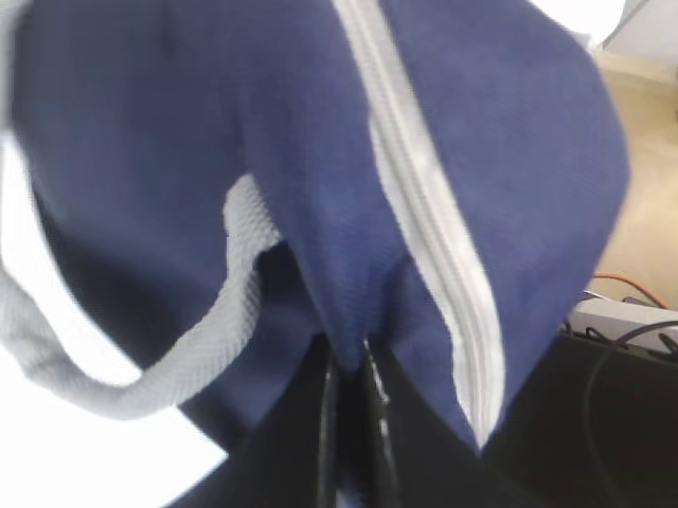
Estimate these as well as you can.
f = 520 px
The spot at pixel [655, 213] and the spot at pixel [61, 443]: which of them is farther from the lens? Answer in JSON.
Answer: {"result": "spot at pixel [655, 213]"}
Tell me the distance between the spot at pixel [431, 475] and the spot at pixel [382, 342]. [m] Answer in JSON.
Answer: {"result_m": 0.05}
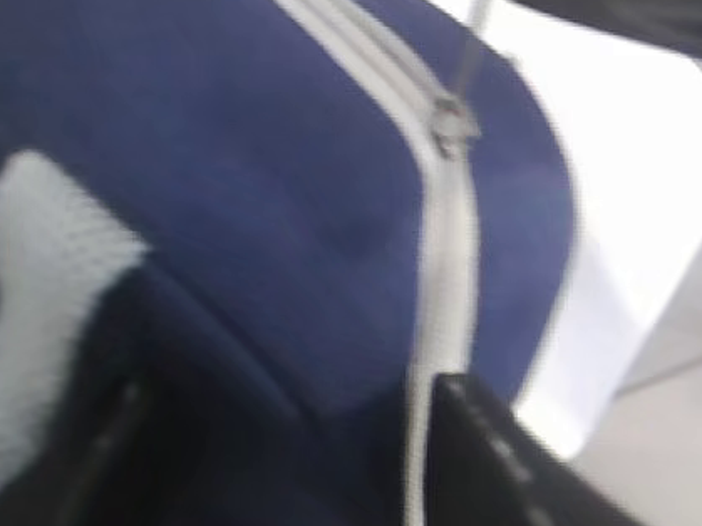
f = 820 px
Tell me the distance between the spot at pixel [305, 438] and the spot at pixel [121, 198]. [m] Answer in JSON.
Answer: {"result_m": 0.04}
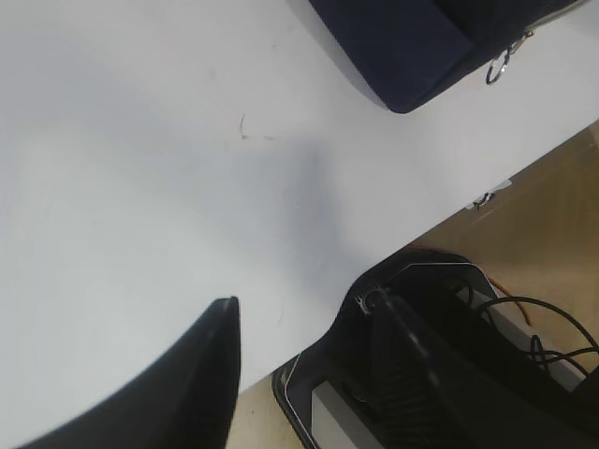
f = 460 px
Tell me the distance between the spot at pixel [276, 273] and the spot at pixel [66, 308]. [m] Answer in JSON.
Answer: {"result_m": 0.16}
